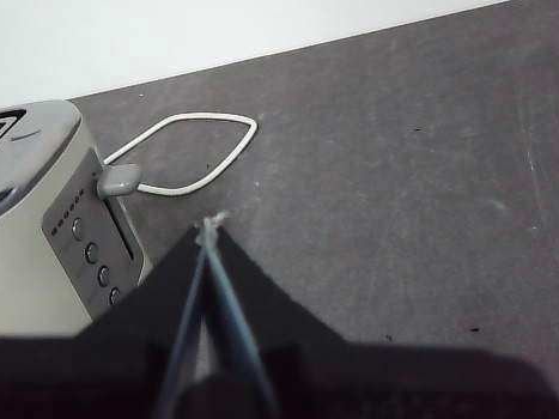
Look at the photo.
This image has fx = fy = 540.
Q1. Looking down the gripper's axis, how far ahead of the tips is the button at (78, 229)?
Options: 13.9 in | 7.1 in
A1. 7.1 in

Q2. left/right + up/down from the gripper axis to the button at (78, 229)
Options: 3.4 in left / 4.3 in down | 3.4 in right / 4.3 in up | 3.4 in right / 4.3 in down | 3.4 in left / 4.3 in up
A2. 3.4 in left / 4.3 in down

